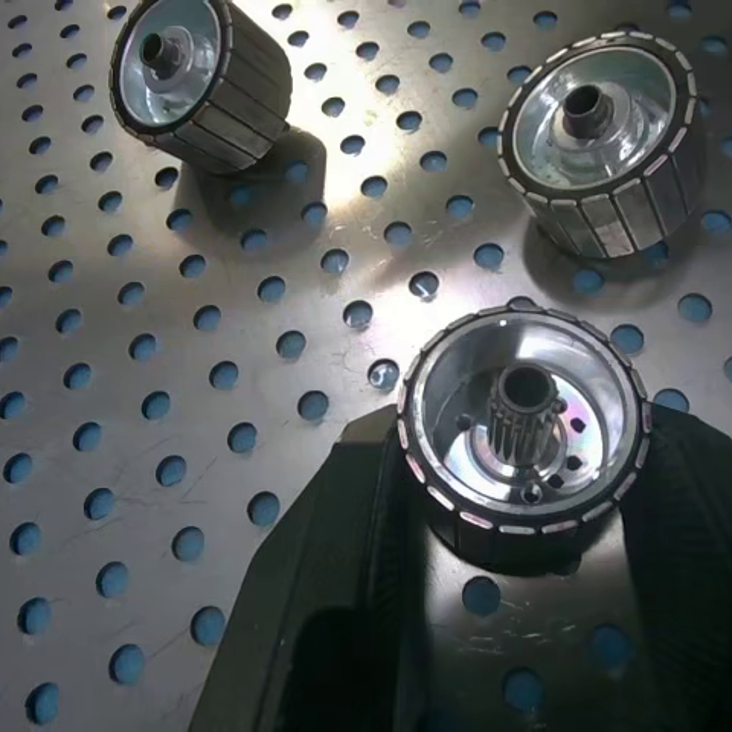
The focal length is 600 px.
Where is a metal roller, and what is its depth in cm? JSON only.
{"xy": [603, 141], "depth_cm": 10.4}
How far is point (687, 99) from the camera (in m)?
0.10
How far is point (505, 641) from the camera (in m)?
0.09
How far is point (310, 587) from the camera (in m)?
0.07
